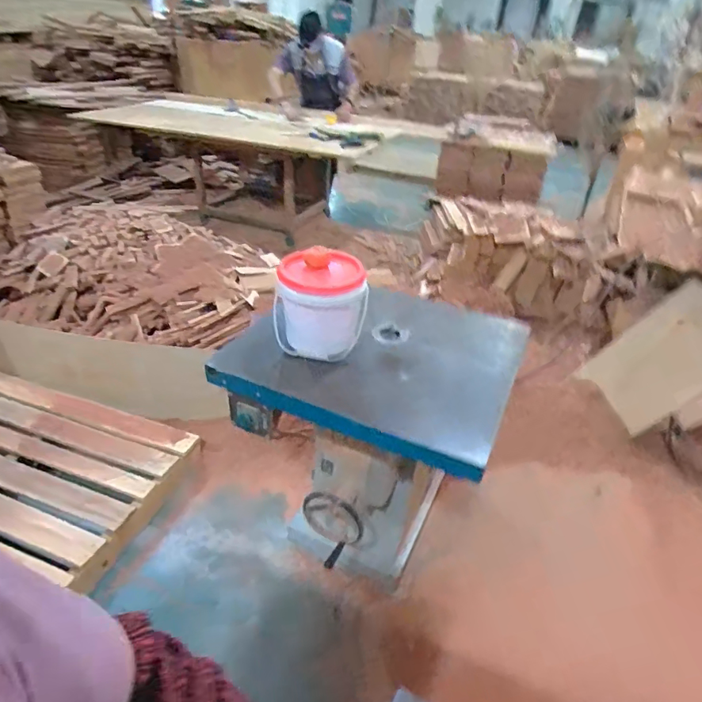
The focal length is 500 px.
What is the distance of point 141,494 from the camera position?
1.66m

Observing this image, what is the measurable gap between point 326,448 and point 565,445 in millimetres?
1246

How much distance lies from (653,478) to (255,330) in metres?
1.77

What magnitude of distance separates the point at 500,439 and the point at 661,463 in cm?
66.8

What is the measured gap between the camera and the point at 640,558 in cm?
183.5

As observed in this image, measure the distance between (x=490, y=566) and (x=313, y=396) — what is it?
1.04 meters

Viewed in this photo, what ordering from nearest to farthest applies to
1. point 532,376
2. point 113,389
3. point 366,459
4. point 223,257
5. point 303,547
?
point 366,459
point 303,547
point 113,389
point 532,376
point 223,257

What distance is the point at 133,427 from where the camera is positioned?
1864 millimetres

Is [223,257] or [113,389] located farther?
[223,257]

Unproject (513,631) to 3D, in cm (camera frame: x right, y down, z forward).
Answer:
(52.2, 90.3, 160.9)

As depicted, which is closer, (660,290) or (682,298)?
(682,298)

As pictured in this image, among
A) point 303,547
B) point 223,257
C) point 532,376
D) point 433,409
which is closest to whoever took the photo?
point 433,409

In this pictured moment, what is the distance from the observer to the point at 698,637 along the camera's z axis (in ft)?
5.36

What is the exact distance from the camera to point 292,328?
1.17 m

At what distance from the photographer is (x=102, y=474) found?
1.69 meters

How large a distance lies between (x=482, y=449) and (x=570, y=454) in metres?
1.31

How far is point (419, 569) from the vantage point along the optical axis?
5.328 ft

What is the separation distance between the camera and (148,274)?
235.7 cm

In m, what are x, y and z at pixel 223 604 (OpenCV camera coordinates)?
(-0.378, 0.752, 1.482)

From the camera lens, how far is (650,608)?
5.623 feet

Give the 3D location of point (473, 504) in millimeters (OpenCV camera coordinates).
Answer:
(464, 581, 1891)

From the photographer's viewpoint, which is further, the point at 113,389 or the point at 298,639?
the point at 113,389

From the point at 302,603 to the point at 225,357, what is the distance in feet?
2.57
